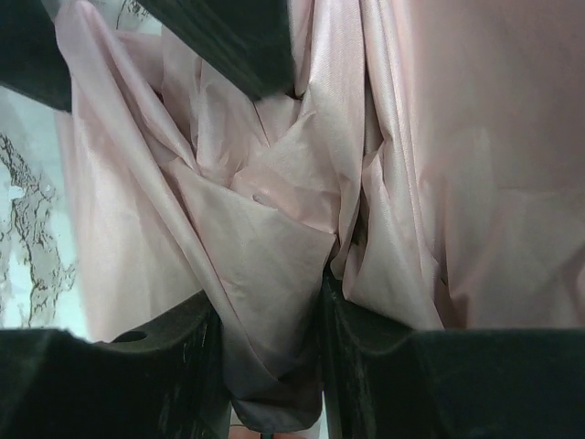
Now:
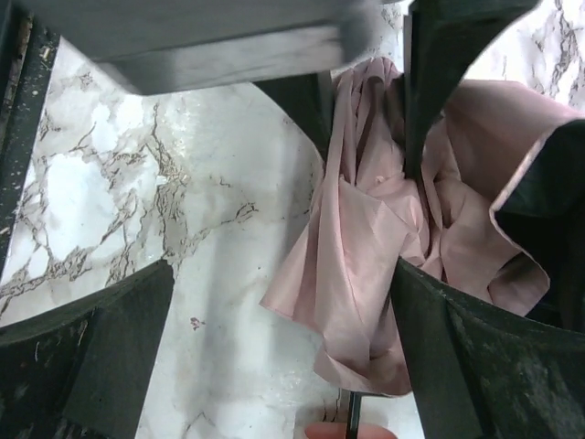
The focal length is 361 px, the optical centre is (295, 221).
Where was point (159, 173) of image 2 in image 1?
[11, 182]
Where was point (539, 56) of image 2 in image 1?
out of view
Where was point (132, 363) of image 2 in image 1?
on the gripper
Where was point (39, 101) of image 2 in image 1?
out of view
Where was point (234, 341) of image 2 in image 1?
hidden
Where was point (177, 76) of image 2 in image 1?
moved
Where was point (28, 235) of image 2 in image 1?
out of view
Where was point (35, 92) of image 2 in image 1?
out of view
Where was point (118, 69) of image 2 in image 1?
moved
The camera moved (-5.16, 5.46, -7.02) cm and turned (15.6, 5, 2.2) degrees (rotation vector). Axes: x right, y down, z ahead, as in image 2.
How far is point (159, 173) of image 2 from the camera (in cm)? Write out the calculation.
Match in image 1: (11, 182)
Lens distortion: small
Corrected for the turn = (11, 182) rotated by (-15.6, -5, -2.2) degrees = (-47, 295)
Parallax in x = -47 − 159 = -206 px
Pixels from centre = -47 − 295 = -342 px
Depth = (focal length × move right − pixels from centre × move ahead) ÷ parallax = (361 × (-5.16) − (-342) × (-7.02)) ÷ (-206) = (-1862.76 − 2400.84) ÷ (-206) = -4263.6 ÷ (-206) = 20.7 cm
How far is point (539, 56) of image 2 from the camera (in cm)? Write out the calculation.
Match in image 1: out of view, so can't triangulate
Depth ≈ 23.1 cm
